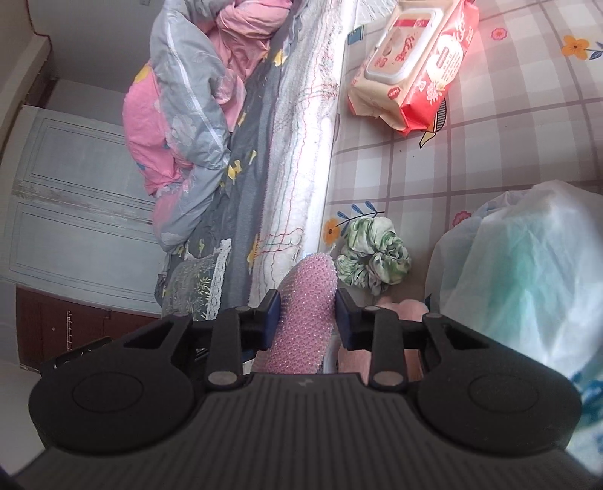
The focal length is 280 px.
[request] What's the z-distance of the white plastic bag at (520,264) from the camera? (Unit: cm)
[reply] 10.0 cm.
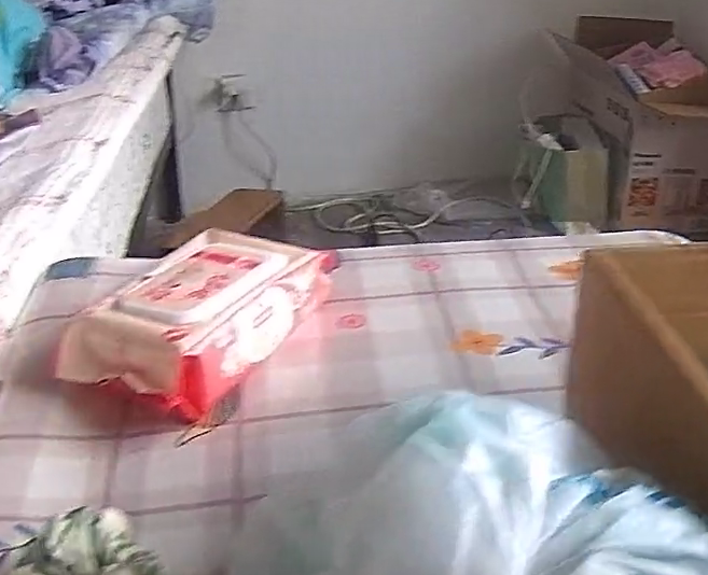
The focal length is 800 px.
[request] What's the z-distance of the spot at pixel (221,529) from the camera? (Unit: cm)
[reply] 41.3 cm.
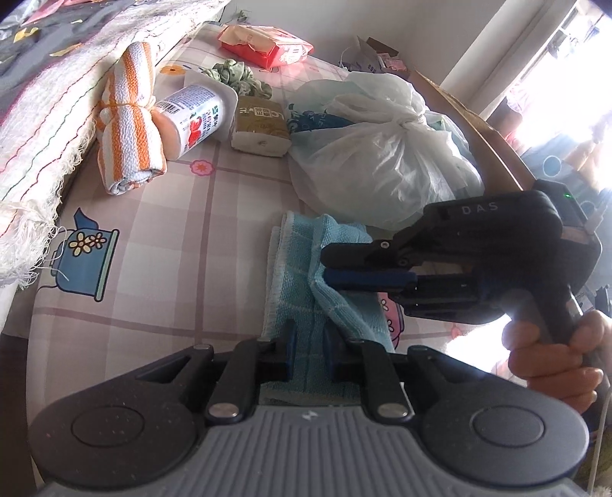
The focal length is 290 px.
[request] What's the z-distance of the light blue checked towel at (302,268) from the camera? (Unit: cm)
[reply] 17.7 cm.
